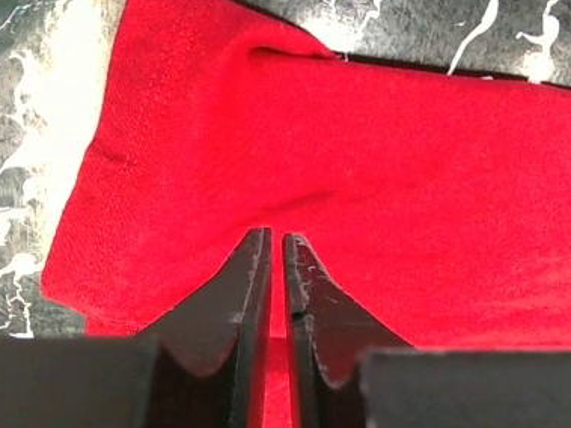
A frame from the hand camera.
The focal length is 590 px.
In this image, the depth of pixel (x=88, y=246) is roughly 221 mm.
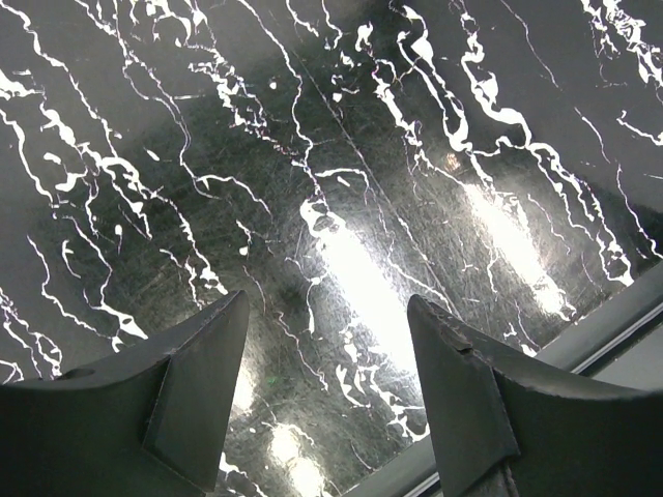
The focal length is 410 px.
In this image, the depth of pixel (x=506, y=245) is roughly 322 mm.
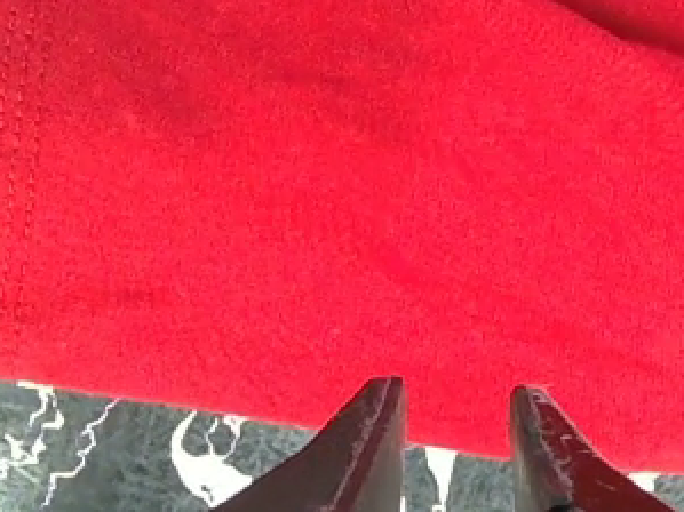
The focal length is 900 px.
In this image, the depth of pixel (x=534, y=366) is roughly 230 mm.
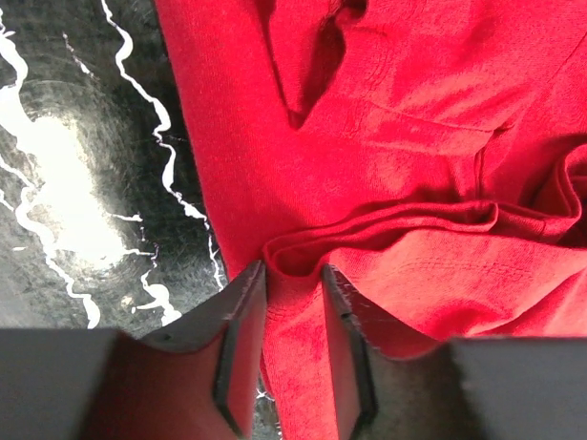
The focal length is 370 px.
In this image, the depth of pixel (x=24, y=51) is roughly 104 mm.
